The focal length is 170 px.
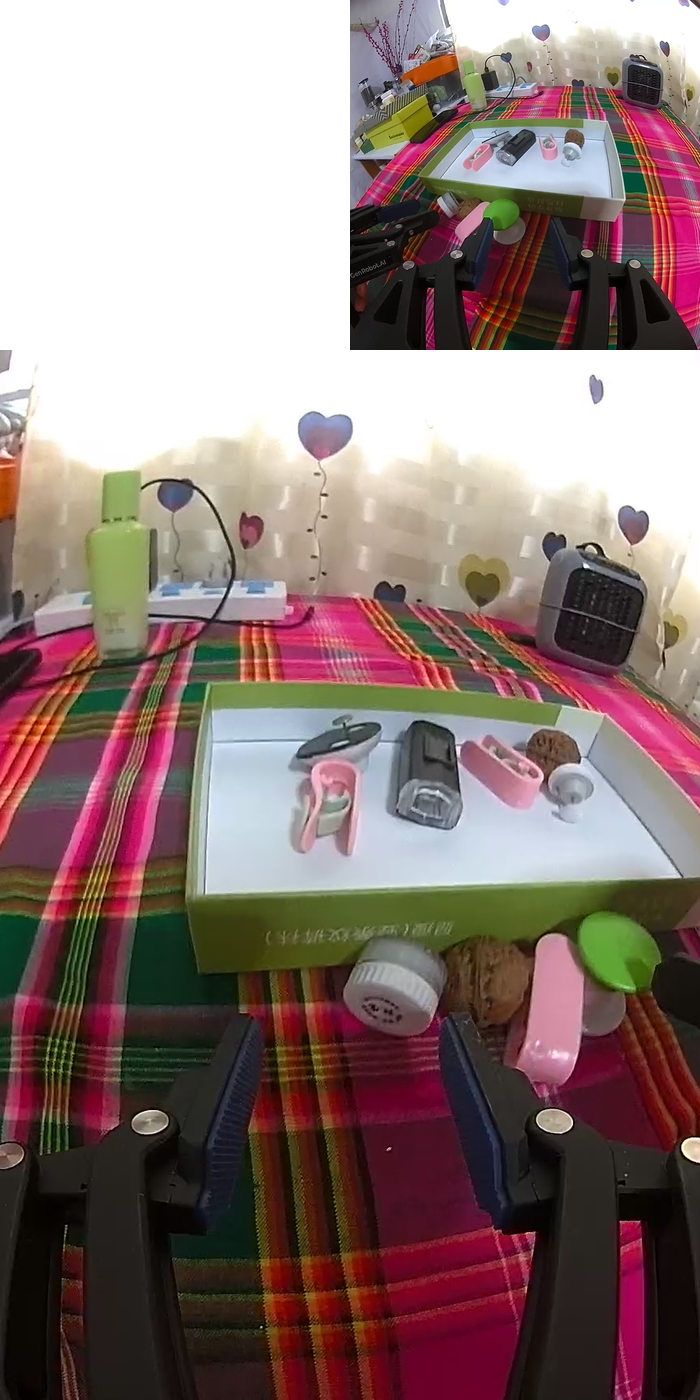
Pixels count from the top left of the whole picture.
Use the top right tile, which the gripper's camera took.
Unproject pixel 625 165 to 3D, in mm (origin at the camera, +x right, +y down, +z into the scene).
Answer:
(136, -14, 195)

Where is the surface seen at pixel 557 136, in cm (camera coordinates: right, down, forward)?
(5.2, -6.1, 25.3)

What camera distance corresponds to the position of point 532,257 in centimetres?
13.4

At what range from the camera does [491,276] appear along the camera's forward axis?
12.4cm

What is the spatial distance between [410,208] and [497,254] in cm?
12.1

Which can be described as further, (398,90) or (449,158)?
(398,90)

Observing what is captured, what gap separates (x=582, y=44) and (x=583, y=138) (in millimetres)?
453

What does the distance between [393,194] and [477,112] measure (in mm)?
302

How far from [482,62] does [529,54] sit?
204 mm

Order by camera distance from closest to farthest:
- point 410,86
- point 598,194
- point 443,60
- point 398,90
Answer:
point 598,194
point 443,60
point 410,86
point 398,90

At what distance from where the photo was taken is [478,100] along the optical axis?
0.410m

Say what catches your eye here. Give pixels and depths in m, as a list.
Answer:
- green suction cup (502, 215): 0.130 m

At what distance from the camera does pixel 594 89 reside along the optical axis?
17.91 inches

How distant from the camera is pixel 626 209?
148 mm

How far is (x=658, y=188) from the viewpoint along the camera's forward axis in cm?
15.7

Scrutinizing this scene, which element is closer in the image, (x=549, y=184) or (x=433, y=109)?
(x=549, y=184)

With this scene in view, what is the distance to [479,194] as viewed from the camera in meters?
0.170

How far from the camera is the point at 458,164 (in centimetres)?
25.1
